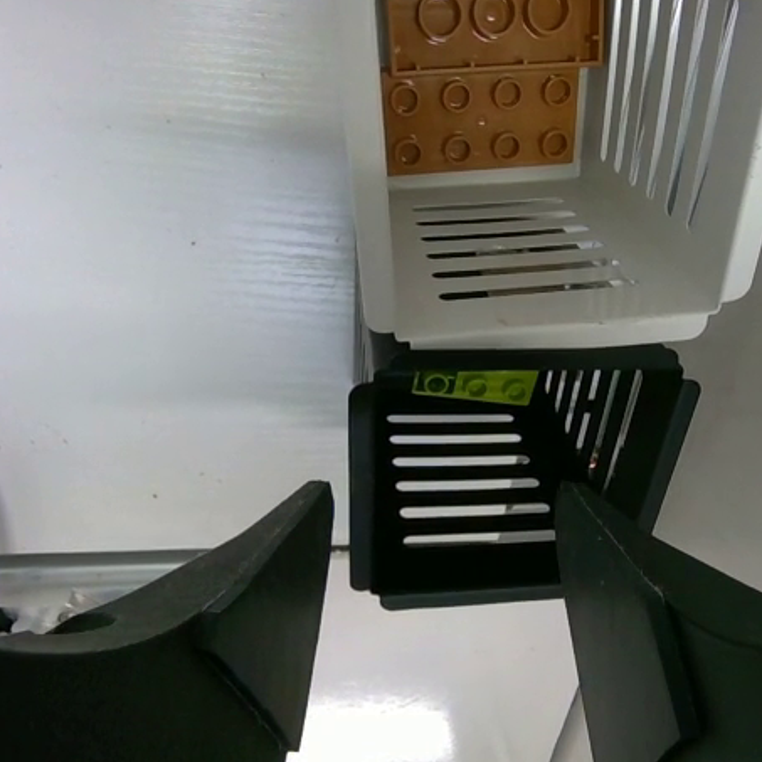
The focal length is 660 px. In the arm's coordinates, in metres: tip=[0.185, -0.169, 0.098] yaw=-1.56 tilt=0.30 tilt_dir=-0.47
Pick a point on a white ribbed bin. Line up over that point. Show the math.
White ribbed bin: pixel (619, 248)
Spot straight below the gripper: (398, 280)
Offset right in the image: about 0.057 m
Offset up in the image: about 0.034 m
Image right, in the arm's axes = (cos(yaw), sin(yaw)) = (cos(-1.56), sin(-1.56)) = (0.011, -1.000)
Image up, in the arm's axes = (-sin(yaw), cos(yaw)) = (1.000, 0.011)
Move = offset right * image right + offset up * image up = 0.057 * (0.011, -1.000) + 0.034 * (1.000, 0.011) = (0.035, -0.057) m
New position = tip + move = (0.185, -0.169) + (0.035, -0.057) = (0.220, -0.226) m
Distance to move = sqrt(0.035^2 + (-0.057)^2) = 0.067 m
Lined up before moving (within 0.02 m)? 0.067 >= 0.02, so no
